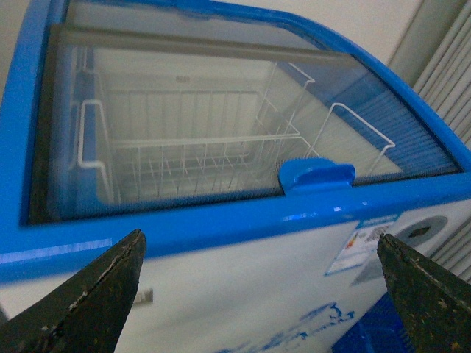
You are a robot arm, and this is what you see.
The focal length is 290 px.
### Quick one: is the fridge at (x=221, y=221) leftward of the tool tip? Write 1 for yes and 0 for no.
1

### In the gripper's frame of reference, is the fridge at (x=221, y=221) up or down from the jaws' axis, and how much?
down 72 millimetres

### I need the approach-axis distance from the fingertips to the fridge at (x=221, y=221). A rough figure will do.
~104 millimetres

